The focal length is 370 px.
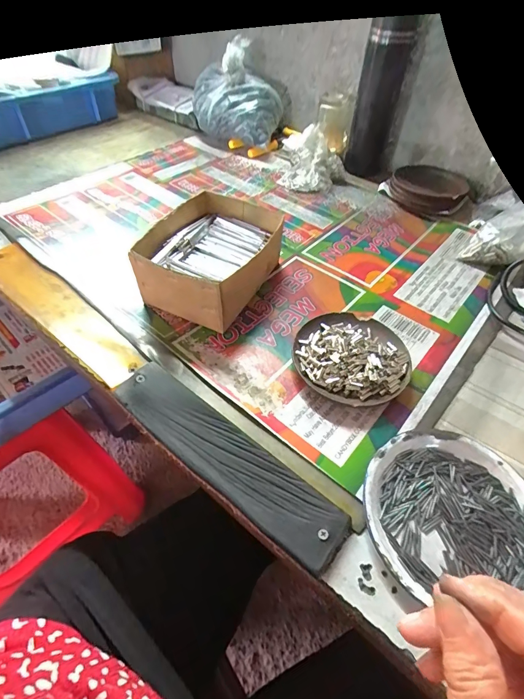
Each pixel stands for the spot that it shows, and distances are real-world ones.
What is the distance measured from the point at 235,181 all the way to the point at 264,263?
11.15 inches

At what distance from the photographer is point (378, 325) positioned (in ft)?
1.30

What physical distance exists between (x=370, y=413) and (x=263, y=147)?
0.53 m

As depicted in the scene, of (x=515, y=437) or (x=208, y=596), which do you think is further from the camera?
(x=208, y=596)

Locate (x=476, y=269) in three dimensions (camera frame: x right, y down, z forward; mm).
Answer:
(286, -107, 490)

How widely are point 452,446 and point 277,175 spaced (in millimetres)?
512

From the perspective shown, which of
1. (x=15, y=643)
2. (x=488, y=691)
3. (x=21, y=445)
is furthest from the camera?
(x=21, y=445)

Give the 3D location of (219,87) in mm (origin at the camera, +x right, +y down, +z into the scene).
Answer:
(-74, -464, 650)

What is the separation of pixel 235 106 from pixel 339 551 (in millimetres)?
690

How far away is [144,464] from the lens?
1013 mm

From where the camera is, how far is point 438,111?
56.9cm

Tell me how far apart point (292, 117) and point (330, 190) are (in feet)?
0.85

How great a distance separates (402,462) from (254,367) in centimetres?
16.0

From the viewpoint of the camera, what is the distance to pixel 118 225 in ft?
1.77

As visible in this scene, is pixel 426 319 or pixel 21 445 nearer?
pixel 426 319

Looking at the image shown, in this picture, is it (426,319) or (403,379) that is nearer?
(403,379)

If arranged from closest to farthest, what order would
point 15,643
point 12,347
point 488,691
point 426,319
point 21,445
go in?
1. point 488,691
2. point 15,643
3. point 426,319
4. point 21,445
5. point 12,347

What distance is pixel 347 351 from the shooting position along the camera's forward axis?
358mm

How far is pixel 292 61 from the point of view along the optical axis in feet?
2.14

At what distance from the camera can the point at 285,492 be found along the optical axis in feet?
0.94

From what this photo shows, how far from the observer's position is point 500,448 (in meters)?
0.32

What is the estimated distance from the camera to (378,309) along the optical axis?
433 mm

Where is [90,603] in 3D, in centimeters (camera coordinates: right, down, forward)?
(-16.6, 24.6, 35.6)
